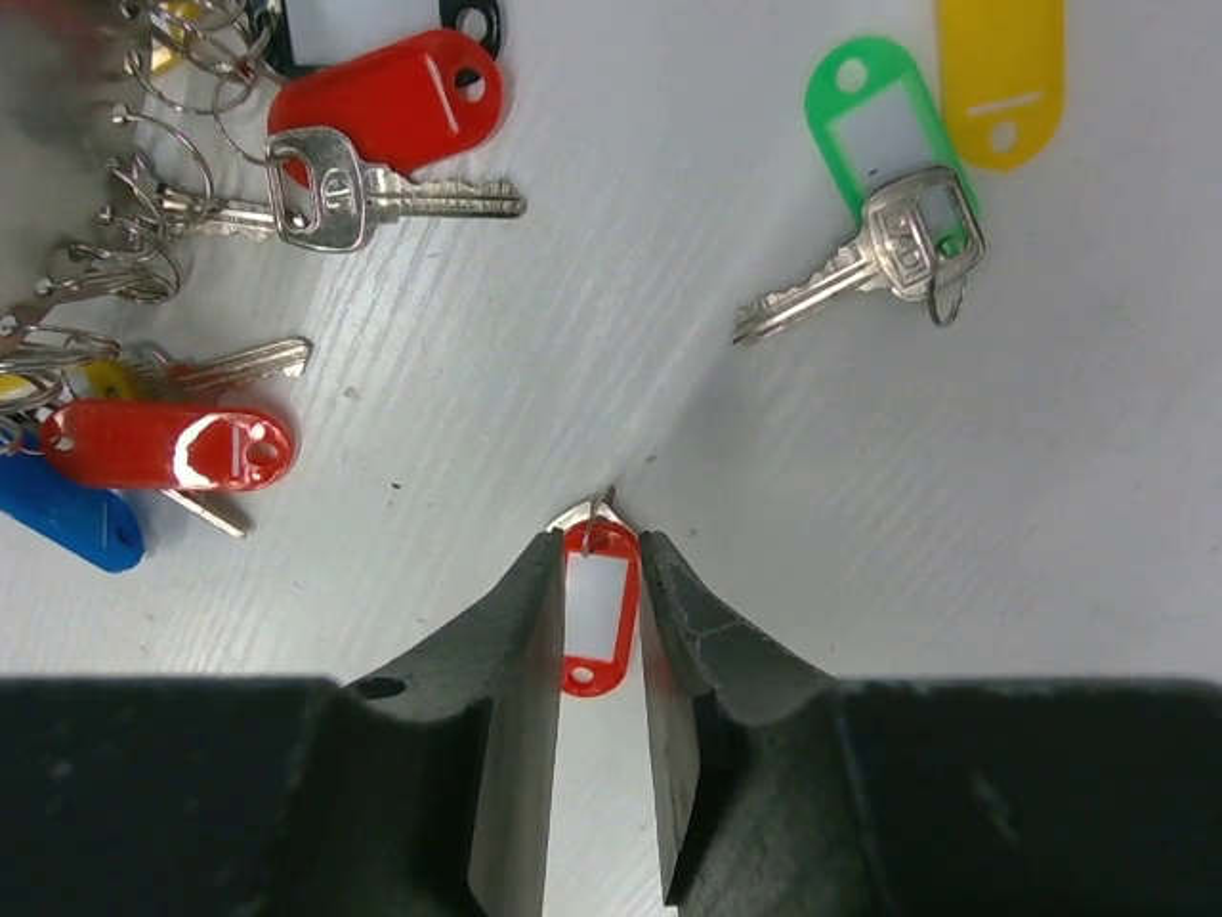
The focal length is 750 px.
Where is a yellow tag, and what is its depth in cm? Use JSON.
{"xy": [999, 46], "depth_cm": 13.7}
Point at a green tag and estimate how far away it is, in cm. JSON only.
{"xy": [871, 115], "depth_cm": 14.3}
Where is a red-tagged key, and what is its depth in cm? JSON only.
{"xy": [100, 440], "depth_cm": 15.7}
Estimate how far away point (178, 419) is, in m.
0.16
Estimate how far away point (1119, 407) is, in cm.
15.9
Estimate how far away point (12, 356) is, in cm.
14.0
